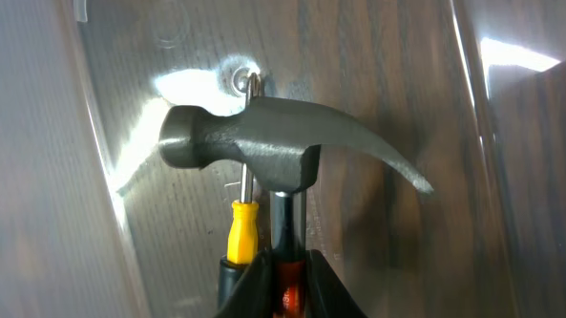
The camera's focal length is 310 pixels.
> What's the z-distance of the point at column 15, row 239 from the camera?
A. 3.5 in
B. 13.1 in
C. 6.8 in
C
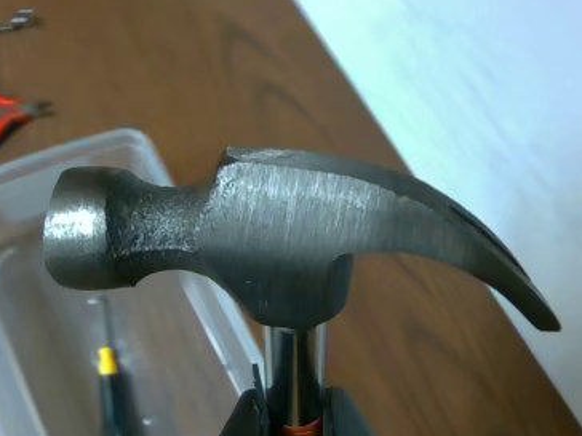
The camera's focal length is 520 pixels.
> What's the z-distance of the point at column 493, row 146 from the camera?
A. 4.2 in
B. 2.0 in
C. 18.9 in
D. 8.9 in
C
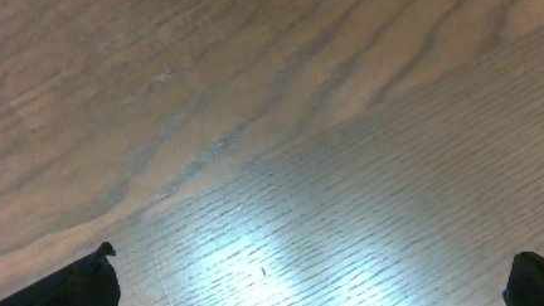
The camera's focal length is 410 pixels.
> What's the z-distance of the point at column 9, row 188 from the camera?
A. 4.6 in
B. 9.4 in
B
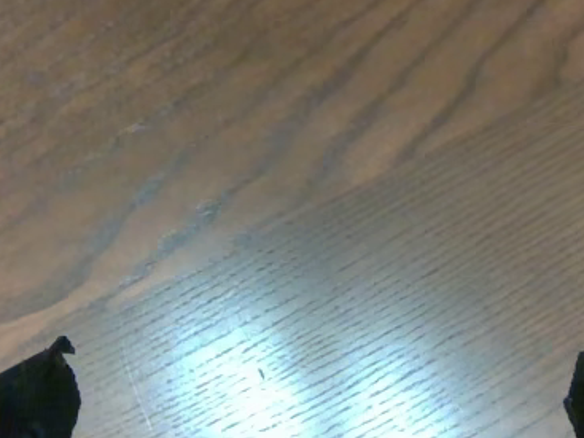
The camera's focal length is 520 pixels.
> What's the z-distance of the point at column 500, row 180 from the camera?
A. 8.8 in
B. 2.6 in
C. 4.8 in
A
